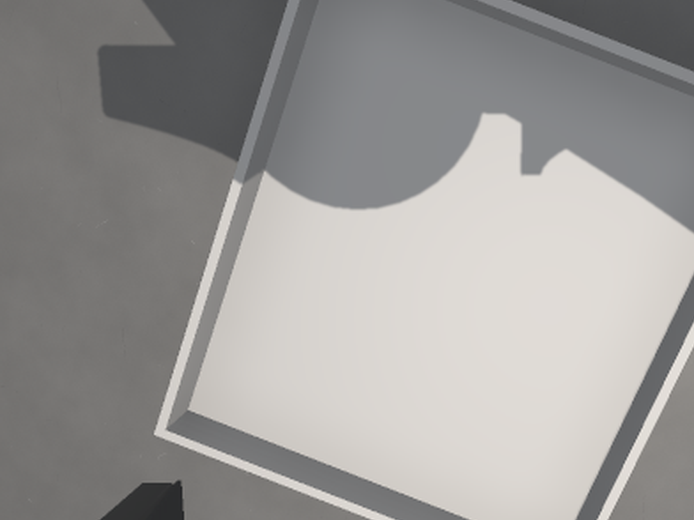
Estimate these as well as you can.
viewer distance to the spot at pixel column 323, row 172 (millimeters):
401
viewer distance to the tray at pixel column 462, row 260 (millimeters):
393
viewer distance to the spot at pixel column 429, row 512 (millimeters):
412
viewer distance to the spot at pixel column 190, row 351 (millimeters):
400
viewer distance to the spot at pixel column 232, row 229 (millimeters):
392
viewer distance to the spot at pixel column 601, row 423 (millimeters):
392
